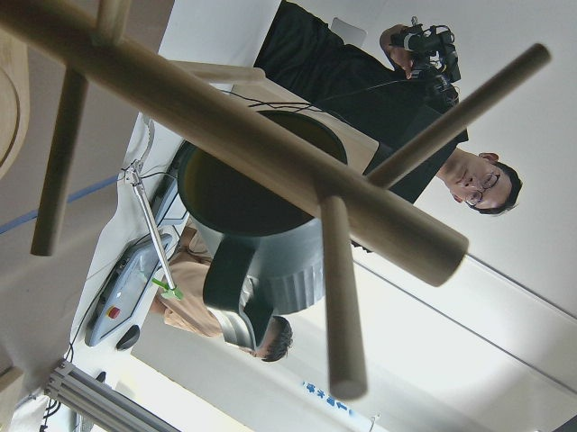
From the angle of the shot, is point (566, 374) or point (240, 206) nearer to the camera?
point (240, 206)

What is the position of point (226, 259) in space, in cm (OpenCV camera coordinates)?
(-2.9, 1.9, 19.2)

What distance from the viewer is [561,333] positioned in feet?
8.15

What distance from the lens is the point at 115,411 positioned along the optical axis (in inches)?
26.25

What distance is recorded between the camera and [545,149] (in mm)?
2134

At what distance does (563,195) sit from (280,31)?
178.1 cm

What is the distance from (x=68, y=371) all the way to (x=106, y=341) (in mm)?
637

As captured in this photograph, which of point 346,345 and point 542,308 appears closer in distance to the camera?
point 346,345

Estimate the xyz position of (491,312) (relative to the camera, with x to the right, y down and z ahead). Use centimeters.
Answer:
(123.2, 57.4, 254.5)

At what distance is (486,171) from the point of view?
4.382 feet

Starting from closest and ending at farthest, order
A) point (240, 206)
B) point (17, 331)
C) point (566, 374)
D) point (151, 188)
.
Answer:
point (240, 206), point (17, 331), point (151, 188), point (566, 374)

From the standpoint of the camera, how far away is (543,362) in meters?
2.59

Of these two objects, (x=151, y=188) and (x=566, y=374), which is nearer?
(x=151, y=188)

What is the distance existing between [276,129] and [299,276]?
87mm

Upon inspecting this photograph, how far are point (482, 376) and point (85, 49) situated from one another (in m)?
3.10

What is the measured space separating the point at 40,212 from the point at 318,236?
0.12 meters

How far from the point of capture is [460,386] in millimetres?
2814

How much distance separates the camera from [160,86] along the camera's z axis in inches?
6.61

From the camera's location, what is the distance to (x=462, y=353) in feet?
8.87

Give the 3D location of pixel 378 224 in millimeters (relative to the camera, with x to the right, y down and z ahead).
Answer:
(34, 2, 161)

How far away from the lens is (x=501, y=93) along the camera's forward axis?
6.13 inches

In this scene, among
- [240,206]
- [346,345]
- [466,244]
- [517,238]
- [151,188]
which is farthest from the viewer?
[517,238]

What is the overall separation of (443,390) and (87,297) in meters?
2.63
